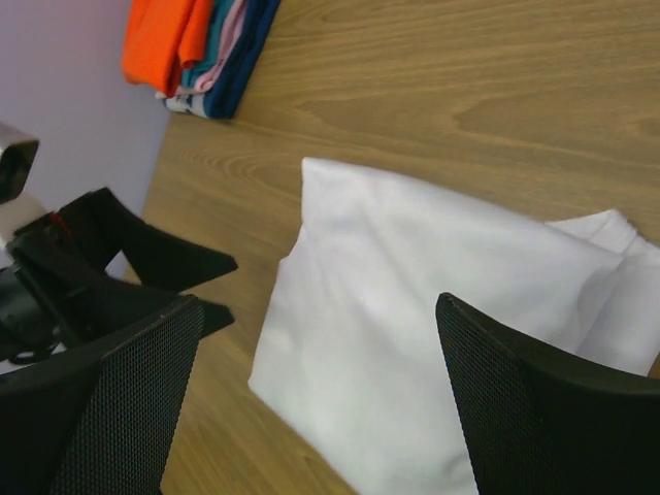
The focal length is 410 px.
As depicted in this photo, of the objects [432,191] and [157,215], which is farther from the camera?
[157,215]

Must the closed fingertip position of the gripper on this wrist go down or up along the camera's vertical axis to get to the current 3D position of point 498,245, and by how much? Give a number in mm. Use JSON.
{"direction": "up", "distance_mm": 22}

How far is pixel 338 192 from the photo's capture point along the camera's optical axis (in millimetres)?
291

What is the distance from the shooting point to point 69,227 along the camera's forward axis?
0.27m

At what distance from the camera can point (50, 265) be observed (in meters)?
0.21

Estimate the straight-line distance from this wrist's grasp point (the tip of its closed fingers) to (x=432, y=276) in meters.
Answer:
0.11

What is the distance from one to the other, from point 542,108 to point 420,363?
164 mm

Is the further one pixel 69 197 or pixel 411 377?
pixel 69 197

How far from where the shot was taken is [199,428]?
437mm

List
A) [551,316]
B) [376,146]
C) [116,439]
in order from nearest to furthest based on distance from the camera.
[116,439] → [551,316] → [376,146]

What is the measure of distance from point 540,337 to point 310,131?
0.28 metres

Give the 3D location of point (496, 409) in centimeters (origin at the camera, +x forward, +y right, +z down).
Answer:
(9.5, 3.9, 3.8)

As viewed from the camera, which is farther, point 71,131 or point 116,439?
point 71,131

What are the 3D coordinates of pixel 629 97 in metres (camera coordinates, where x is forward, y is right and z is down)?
(0.205, 0.152, -0.078)

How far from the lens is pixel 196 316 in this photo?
14.4 cm

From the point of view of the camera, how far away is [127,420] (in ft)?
0.31

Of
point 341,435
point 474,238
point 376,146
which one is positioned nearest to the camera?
point 474,238

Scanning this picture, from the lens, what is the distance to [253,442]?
0.37 metres

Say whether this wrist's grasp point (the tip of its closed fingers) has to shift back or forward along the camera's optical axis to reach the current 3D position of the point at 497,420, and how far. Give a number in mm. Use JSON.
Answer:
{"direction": "back", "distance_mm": 55}

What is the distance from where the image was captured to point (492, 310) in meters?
0.21

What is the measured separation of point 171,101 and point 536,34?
1.729 ft

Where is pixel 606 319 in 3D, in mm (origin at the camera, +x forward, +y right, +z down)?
(188, 129, 33)

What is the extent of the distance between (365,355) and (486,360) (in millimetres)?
159

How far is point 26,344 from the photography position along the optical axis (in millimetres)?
260

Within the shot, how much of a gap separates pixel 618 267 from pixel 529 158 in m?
0.08

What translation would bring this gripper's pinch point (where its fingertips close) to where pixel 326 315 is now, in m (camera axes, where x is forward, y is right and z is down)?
(0.137, 0.002, 0.026)

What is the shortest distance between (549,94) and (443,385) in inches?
6.98
